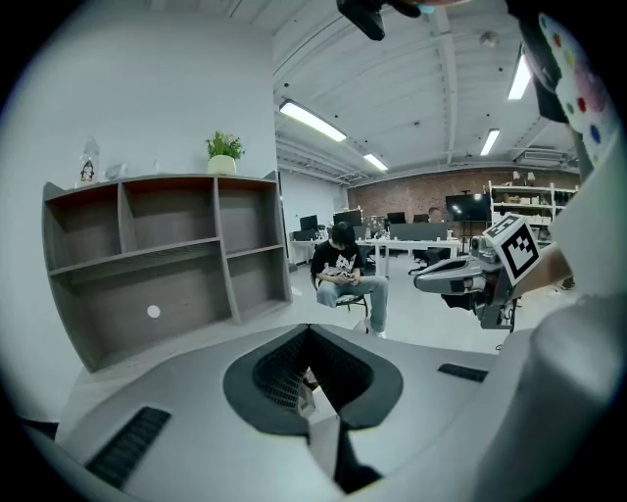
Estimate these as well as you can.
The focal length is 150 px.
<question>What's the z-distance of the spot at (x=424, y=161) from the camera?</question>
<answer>3.51 m</answer>
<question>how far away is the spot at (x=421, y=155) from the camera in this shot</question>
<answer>3.17 m</answer>
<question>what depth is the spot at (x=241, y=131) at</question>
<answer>0.56 m</answer>
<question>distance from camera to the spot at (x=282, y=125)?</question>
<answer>2.04 m</answer>
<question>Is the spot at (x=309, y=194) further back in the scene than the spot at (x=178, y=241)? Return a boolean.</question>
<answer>true</answer>
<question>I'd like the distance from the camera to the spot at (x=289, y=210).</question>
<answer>3.99 m</answer>
